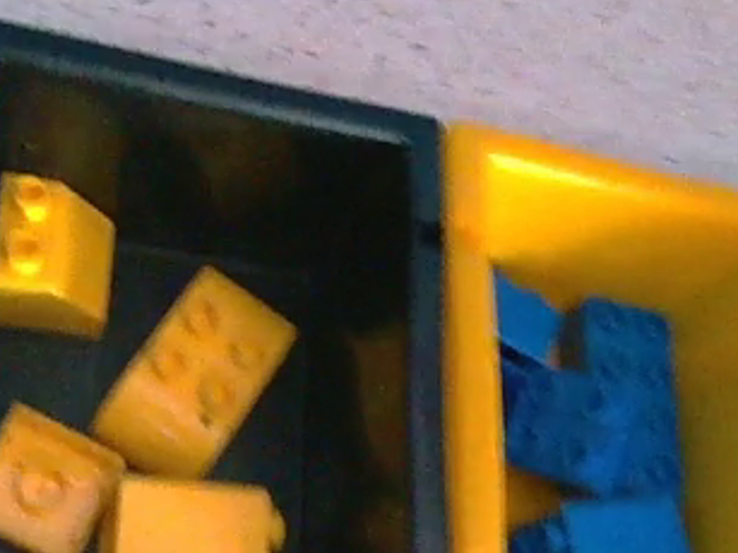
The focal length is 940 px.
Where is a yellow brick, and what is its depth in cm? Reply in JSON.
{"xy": [54, 241], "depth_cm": 24.6}
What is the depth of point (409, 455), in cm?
20.7
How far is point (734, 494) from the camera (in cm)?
27.7
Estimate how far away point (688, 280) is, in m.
0.286
